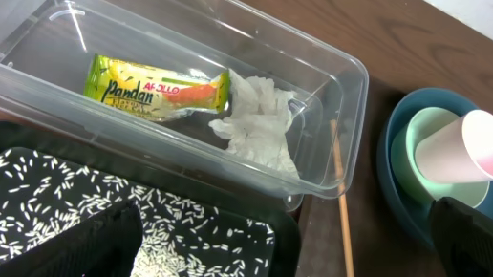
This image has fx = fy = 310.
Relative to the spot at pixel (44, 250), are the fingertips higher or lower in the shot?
Higher.
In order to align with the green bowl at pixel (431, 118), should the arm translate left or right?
Right.
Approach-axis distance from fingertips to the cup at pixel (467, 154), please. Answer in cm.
18.3 cm.
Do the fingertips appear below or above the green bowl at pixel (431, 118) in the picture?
Below.
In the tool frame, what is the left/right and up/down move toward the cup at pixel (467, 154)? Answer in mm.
Right: 182 mm, down: 106 mm.
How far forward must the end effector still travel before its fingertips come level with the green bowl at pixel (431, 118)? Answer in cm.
25.4 cm.
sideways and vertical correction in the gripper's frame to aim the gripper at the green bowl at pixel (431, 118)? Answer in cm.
Right: 17.5 cm, down: 10.4 cm.
